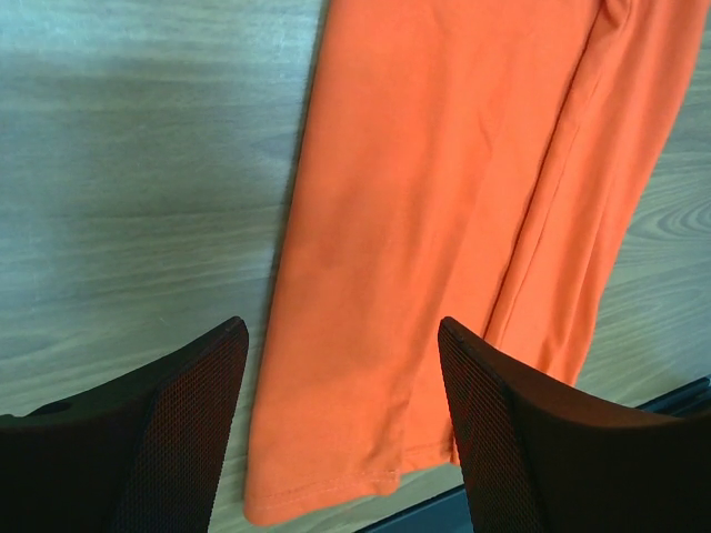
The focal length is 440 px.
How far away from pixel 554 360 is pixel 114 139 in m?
0.29

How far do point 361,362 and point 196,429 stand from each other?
0.13 m

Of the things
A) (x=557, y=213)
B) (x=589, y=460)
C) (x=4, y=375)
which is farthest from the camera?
(x=557, y=213)

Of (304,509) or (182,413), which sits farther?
(304,509)

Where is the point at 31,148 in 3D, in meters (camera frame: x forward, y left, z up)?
(0.138, 0.105, 0.040)

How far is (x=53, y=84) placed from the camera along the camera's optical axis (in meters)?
0.14

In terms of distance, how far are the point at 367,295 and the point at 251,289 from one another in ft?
0.18

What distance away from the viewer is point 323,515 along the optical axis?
0.27 meters

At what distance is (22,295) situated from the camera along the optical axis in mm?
152

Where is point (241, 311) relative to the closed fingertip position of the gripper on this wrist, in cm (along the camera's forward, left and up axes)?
(4.3, 4.5, 0.1)

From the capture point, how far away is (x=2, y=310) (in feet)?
0.49

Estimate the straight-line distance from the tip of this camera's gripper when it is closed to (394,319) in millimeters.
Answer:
82

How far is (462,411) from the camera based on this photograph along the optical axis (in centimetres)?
11.8

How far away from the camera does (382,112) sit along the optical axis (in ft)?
0.61

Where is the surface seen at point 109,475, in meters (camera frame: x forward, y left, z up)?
(0.069, 0.040, -0.033)

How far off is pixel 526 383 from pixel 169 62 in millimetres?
148

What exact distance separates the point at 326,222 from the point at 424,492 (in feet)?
0.72

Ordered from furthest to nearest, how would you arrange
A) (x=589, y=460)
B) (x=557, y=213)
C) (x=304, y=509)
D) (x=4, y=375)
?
(x=557, y=213) → (x=304, y=509) → (x=4, y=375) → (x=589, y=460)

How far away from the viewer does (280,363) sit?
0.20 metres

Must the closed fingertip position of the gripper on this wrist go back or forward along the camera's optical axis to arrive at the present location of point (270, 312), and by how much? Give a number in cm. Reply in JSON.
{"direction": "forward", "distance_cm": 4.8}

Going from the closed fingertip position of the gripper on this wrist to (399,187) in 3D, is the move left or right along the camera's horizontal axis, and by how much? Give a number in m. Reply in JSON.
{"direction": "right", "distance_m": 0.025}

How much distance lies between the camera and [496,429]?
0.09 meters

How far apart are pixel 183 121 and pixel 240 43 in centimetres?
3.4

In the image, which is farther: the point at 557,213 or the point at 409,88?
the point at 557,213

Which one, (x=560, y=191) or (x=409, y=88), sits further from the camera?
(x=560, y=191)

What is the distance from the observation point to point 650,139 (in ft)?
0.90

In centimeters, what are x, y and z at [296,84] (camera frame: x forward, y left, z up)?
(16.8, 2.4, 7.3)
